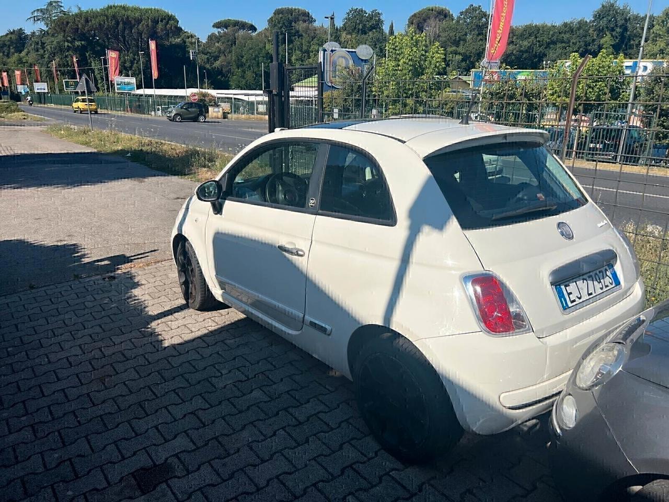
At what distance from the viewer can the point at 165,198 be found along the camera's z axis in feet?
33.2

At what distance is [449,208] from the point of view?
2.52 metres

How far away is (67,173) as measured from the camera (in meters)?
13.6

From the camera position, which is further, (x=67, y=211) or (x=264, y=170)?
(x=67, y=211)

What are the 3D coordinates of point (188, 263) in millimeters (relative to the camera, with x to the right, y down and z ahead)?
(-1358, 115, 4633)

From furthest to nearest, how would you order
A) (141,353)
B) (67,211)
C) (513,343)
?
(67,211) > (141,353) > (513,343)

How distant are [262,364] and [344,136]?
5.98 ft

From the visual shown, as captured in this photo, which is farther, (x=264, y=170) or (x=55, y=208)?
(x=55, y=208)

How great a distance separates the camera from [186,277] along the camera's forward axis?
4.71 meters

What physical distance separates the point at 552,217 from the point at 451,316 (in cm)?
92

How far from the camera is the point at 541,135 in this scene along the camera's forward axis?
322 cm

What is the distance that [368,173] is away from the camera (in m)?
2.94

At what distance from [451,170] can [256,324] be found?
2.47 metres

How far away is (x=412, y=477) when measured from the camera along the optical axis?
8.73ft

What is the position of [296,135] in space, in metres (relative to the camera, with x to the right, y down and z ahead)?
(-0.27, -0.81, 3.50)

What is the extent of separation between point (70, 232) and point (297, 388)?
5.75 metres

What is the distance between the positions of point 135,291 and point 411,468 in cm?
362

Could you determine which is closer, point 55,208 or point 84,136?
point 55,208

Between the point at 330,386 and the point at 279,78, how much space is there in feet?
19.0

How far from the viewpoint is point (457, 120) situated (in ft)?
11.5

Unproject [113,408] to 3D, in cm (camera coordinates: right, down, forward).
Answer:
(-145, 103, 325)

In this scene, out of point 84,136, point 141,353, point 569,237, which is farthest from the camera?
point 84,136

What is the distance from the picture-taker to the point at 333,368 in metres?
3.25
